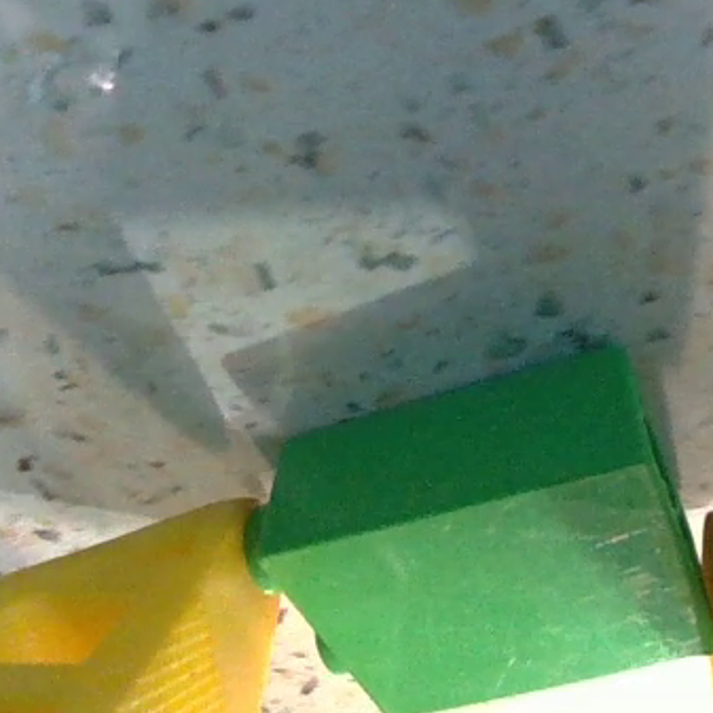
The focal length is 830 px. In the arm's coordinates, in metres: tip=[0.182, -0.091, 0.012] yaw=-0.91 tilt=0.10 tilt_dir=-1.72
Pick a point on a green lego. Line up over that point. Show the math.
Green lego: at (474, 532)
Spot straight below the gripper: (484, 553)
Gap right in the image: about -0.001 m
Gap up in the image: about 0.015 m
Image right, in the arm's axes = (cos(yaw), sin(yaw)) = (cos(-0.91), sin(-0.91)) = (0.614, -0.790)
Image up, in the arm's axes = (-sin(yaw), cos(yaw)) = (0.790, 0.614)
Move = gap right * image right + gap up * image up = -0.001 * (0.614, -0.790) + 0.015 * (0.790, 0.614) = (0.011, 0.010) m
Goal = tip + move = (0.182, -0.091) + (0.011, 0.010) = (0.193, -0.081) m
Distance to move = sqrt(0.011^2 + 0.010^2) = 0.015 m
Lined up before the move (within 0.02 m)? 0.015 < 0.02, so yes
